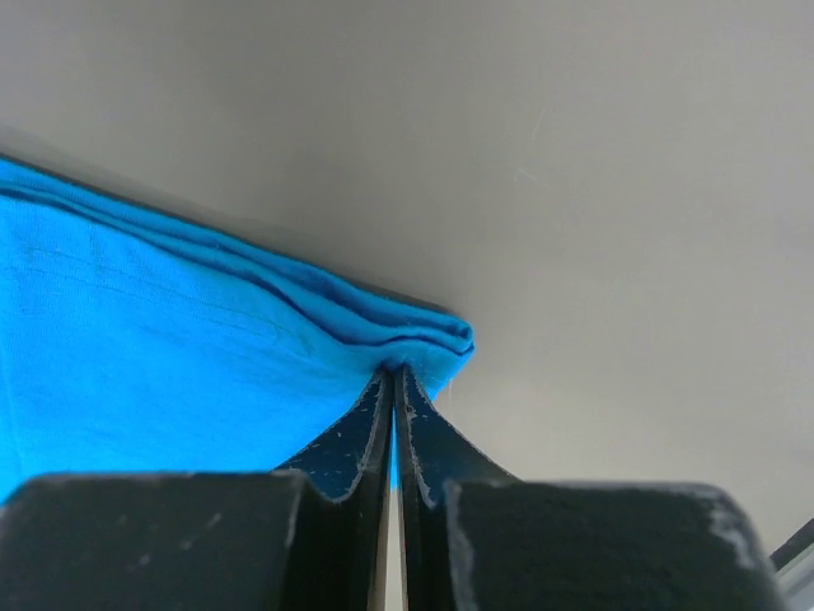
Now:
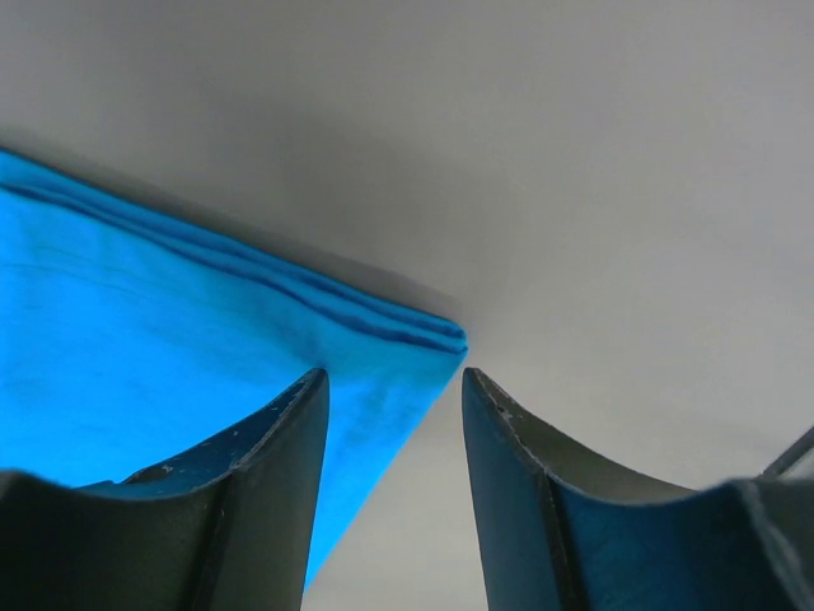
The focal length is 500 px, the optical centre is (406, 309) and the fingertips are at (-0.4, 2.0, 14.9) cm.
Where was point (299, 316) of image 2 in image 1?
[291, 319]
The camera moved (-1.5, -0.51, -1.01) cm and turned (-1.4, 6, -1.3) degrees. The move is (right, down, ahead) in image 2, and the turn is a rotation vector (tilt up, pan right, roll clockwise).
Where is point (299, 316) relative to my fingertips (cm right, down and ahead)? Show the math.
In image 1: (291, 319)
Lens distortion: small
With the camera's turn undone = (291, 319) rotated by (1.4, -6, 1.3) degrees = (234, 304)
Parallax in x = 234 - 299 = -65 px
Pixels from centre = 234 - 406 = -172 px
Depth = (focal length × move right - pixels from centre × move ahead) / parallax = (500 × (-1.5) - (-172) × (-1.01)) / (-65) = (-750 - 173.72) / (-65) = -923.72 / (-65) = 14.2 cm
Right of the camera = (x - centre x) × depth / focal length = (299 - 406) × 14.2 / 500 = -3.0 cm
Down from the camera = (y - centre y) × depth / focal length = (316 - 309) × 14.2 / 500 = 0.2 cm
Offset = (right, down, depth) - fingertips = (-3.0, 0.2, 14.2) - (-0.4, 2.0, 14.9) = (-2.6, -1.8, -0.7) cm
Between the fingers? maybe
